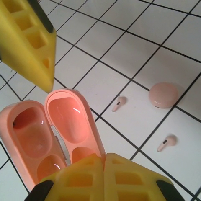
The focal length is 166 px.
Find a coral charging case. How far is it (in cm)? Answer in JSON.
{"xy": [50, 130], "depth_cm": 9.3}
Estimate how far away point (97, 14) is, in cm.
46.4
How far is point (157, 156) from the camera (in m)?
0.27
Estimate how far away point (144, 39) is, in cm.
37.6
